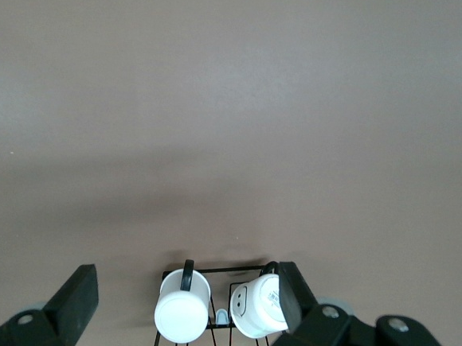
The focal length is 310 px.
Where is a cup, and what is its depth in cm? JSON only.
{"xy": [181, 314], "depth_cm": 49.1}
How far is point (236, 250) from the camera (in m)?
0.633
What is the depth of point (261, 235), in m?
0.629
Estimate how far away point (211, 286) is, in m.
0.644
